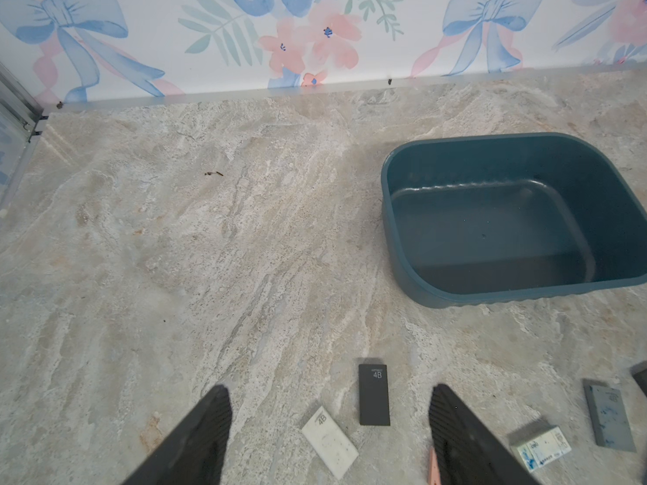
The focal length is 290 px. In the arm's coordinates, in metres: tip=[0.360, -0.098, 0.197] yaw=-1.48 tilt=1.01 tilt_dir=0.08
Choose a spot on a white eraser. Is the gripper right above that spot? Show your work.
White eraser: at (330, 439)
Going straight down, the gripper lands at: (328, 408)
Offset right in the image ~ 0.002 m
Offset up in the image ~ -0.020 m
Image right, in the arm's axes = (cos(yaw), sin(yaw)) = (cos(-1.48), sin(-1.48)) = (0.091, -0.996)
Image up, in the arm's axes = (-sin(yaw), cos(yaw)) = (0.996, 0.091)
Move = offset right * image right + offset up * image up = 0.002 * (0.091, -0.996) + (-0.020) * (0.996, 0.091) = (-0.020, -0.004) m
Target = tip + move = (0.360, -0.098) + (-0.020, -0.004) = (0.340, -0.102) m
Length of the move = sqrt((-0.020)**2 + (-0.004)**2) = 0.02040 m
Lined up (within 0.02 m)? 0.02040 >= 0.02, so no
